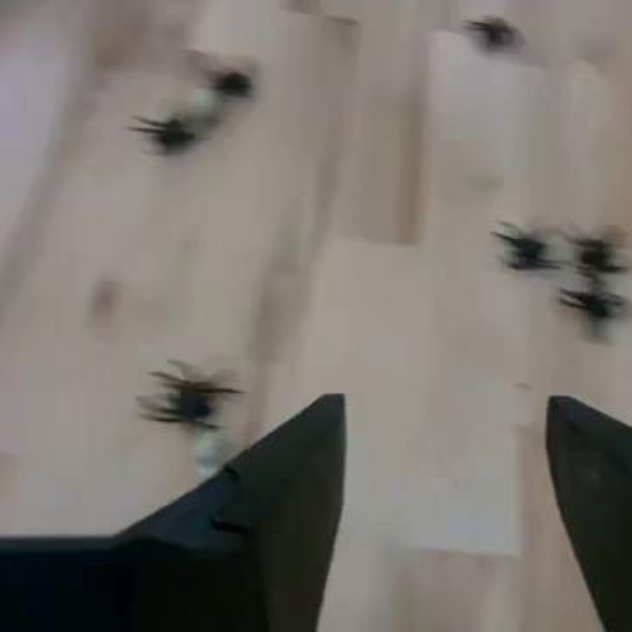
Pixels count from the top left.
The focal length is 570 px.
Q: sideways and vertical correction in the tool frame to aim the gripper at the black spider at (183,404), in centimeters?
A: 9.0 cm to the left / 4.7 cm down
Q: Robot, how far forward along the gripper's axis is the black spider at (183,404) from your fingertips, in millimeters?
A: 93 mm
